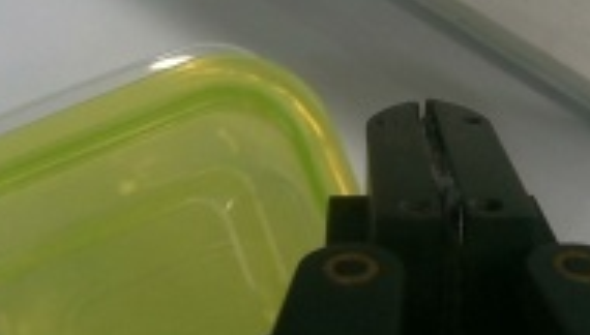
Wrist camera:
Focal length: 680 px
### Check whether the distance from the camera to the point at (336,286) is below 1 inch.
No.

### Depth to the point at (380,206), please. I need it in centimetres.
Around 8.3 centimetres.

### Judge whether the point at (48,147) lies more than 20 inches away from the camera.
No.

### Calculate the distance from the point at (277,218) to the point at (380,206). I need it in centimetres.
Around 9.9 centimetres.

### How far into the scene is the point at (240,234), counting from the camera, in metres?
Around 0.181 metres.

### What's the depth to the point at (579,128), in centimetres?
Around 17.1 centimetres.

